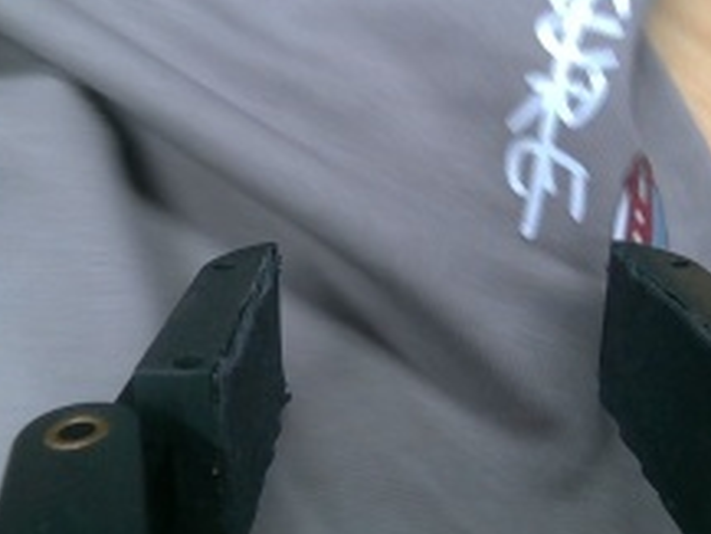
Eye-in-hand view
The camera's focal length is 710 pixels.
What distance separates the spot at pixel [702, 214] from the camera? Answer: I'd say 11 cm.
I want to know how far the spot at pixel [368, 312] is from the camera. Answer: About 11 cm.
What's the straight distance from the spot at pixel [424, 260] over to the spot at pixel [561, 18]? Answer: roughly 6 cm
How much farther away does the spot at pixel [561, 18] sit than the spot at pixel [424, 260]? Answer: Roughly 2 cm.
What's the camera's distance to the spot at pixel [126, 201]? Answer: The depth is 12 cm.
